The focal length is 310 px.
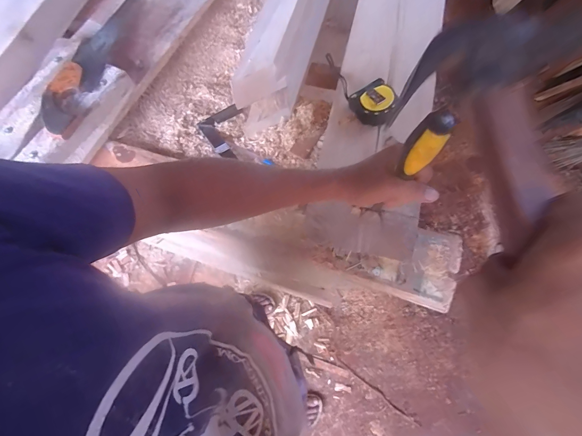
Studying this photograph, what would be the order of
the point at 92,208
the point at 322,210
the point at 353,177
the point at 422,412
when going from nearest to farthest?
the point at 92,208 → the point at 353,177 → the point at 322,210 → the point at 422,412

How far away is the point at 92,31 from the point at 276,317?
1083mm

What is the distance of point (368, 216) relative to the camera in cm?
48.0

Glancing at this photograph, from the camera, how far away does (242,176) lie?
0.379m

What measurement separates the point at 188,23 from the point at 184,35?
0.106ft

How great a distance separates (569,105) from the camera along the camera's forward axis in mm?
1449

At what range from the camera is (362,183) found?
0.364 meters

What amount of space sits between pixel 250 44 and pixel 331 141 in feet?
0.704

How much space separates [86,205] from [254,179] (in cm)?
18.2

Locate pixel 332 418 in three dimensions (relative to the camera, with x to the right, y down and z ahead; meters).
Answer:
(0.153, 0.744, 1.156)

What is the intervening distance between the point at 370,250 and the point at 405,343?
927mm

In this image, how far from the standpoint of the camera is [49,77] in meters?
0.624

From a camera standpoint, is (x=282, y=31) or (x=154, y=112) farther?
(x=154, y=112)

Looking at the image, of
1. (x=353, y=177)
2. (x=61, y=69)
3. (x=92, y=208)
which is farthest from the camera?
(x=61, y=69)

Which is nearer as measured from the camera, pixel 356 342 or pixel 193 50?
pixel 193 50

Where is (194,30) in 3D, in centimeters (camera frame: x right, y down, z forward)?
(-23.1, -45.2, 74.9)

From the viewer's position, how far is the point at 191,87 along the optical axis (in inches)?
28.50

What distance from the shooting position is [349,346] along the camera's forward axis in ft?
4.082

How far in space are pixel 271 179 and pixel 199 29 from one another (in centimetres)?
58.6

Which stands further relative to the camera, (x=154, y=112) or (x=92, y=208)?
(x=154, y=112)

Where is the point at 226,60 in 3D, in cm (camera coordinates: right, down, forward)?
(-15.1, -37.2, 73.6)

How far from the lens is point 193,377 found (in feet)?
0.809

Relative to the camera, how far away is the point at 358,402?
3.838 ft
